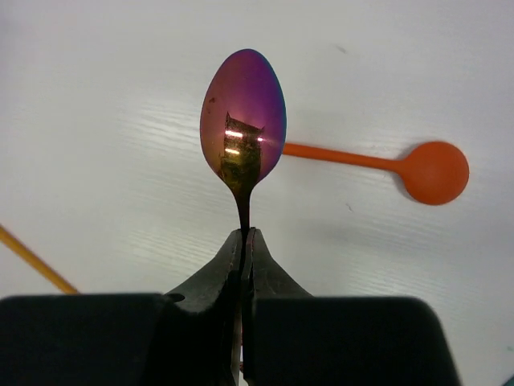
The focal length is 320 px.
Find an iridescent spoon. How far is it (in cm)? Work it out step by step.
Pixel: (243, 108)
Opposite edges: (201, 142), (283, 142)
Span in pixels = 283 - 201 = 82 px
Real span ≈ 3.3 cm
Depth = focal length × real span / span in pixels = 320 × 3.3 / 82 = 12.9 cm
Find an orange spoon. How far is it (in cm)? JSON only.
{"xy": [434, 172], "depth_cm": 20.2}
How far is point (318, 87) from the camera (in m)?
0.218
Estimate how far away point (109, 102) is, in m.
0.244
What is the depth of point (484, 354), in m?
0.215
